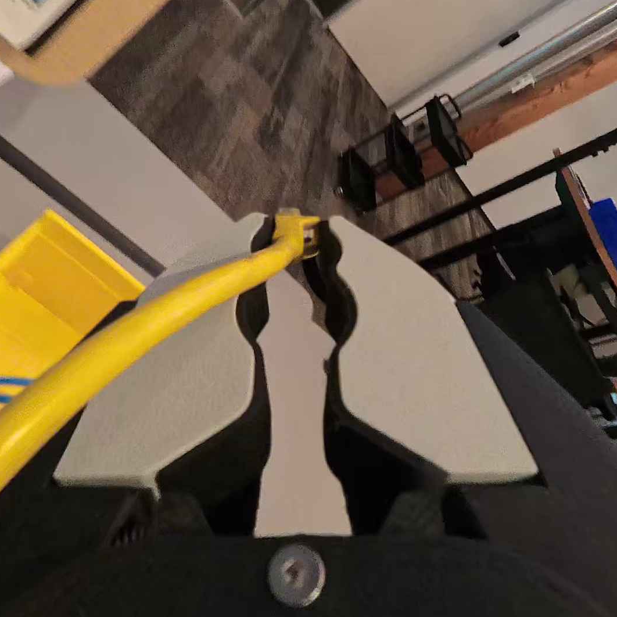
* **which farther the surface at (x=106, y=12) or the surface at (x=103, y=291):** The surface at (x=103, y=291).
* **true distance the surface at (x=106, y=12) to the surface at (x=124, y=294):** 230 millimeters.
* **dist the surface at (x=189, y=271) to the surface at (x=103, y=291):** 350 millimeters.
